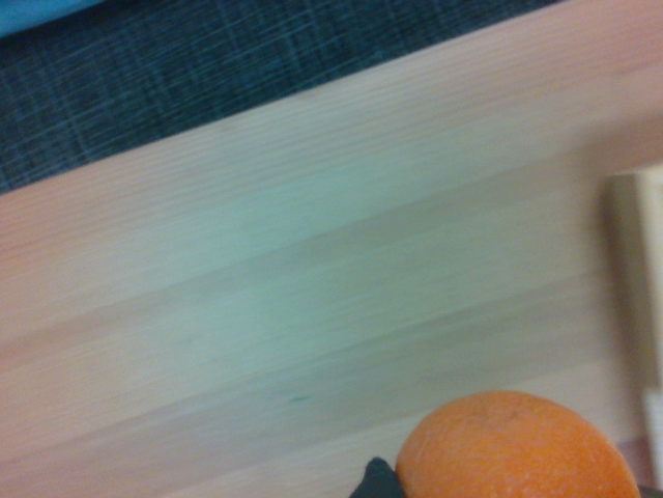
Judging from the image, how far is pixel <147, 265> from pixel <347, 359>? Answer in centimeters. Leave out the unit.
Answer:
10.8
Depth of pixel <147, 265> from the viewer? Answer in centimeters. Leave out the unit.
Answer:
30.8
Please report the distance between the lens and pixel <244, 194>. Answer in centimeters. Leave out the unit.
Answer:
30.4
